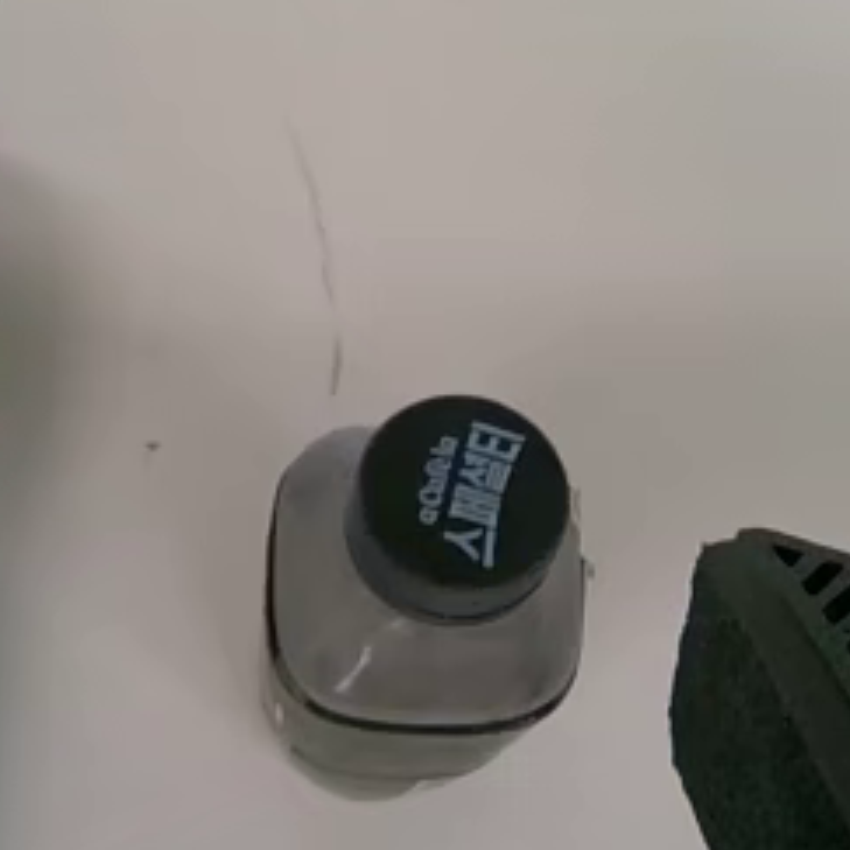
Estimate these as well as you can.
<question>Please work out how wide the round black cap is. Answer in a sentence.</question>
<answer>A grasp on the round black cap requires a jaw opening of about 0.037 m.</answer>
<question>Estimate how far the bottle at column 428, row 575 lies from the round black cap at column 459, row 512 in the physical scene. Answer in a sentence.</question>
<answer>The real-world distance between the round black cap at column 459, row 512 and the bottle at column 428, row 575 is approximately 0.013 m.</answer>
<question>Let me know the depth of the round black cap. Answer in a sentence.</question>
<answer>The camera sees the round black cap at a depth of 0.242 m.</answer>
